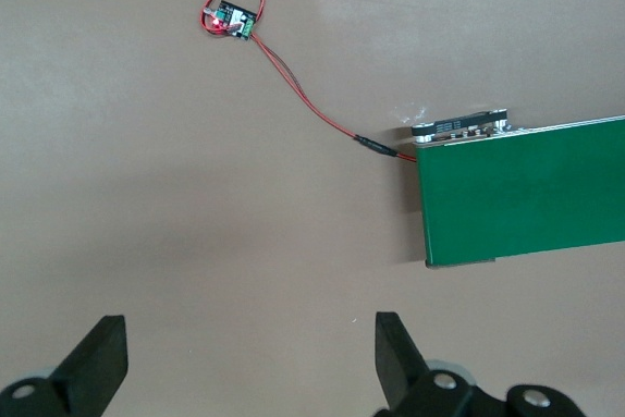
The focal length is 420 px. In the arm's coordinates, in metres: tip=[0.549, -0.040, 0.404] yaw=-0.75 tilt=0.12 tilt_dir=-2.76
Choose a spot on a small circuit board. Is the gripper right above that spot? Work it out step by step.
Small circuit board: at (231, 16)
Going straight down, the gripper lands at: (287, 150)
Offset right in the picture ≈ -0.068 m
Offset up in the picture ≈ 0.172 m
Picture right, in the arm's axes = (cos(yaw), sin(yaw)) = (cos(-0.75), sin(-0.75)) = (0.732, -0.682)
Picture up, in the arm's axes = (-sin(yaw), cos(yaw)) = (0.682, 0.732)
Move = offset right × picture right + offset up × picture up = -0.068 × (0.732, -0.682) + 0.172 × (0.682, 0.732) = (0.068, 0.172) m
New position = tip + move = (0.549, -0.040) + (0.068, 0.172) = (0.617, 0.132) m
Distance to move = √(0.068² + 0.172²) = 0.185 m
Lined up (within 0.02 m)? 0.185 ≥ 0.02, so no
